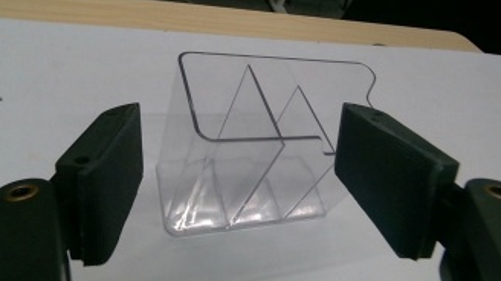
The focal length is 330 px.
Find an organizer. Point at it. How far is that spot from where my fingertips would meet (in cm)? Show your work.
Where the fingertips would meet: at (246, 145), depth ≈ 11.4 cm
Organizer: at (243, 167), depth ≈ 16.7 cm
Ahead = object depth - fingertip depth = 16.7 - 11.4 = 5.3 cm
Right of the fingertips ≈ 0.3 cm
Down from the fingertips ≈ 1.4 cm
Distance = √(ahead² + right² + down²) = √(5.3² + 0.3² + 1.4²) = 5.5 cm
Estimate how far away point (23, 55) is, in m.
0.284
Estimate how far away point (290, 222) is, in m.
0.243
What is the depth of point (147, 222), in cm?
21.6
